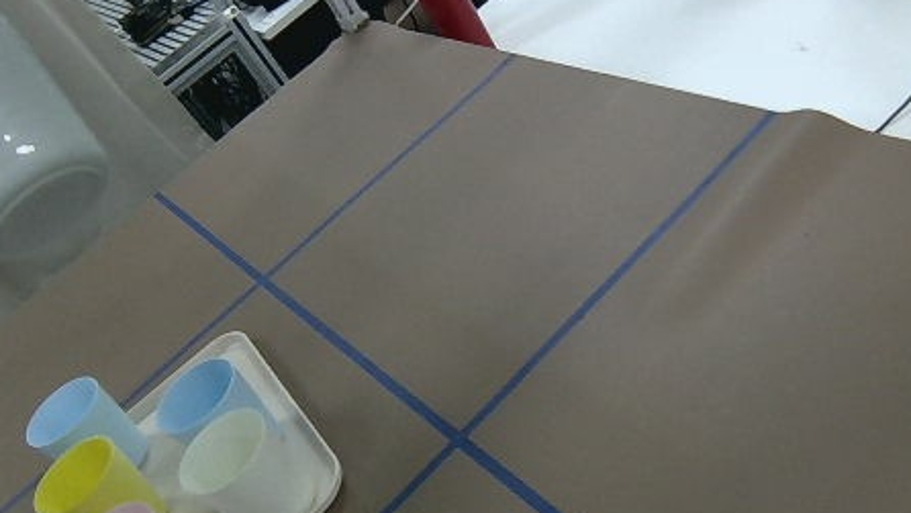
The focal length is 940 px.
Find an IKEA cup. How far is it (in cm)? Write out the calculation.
Location: (237, 467)
Edge pixels: (213, 506), (284, 444)
Size in the image = sqrt((284 - 213)^2 + (506 - 444)^2) = 94 px
Real size: about 6.7 cm
Distance from the camera = focal length * real size / size in the image = 940 * 6.7 / 94 = 67.0 cm
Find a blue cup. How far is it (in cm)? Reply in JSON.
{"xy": [209, 389], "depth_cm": 80.1}
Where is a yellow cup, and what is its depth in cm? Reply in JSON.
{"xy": [92, 477], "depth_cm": 79.8}
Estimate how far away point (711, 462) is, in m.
0.61
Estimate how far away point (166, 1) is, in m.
2.03
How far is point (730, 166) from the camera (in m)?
0.81
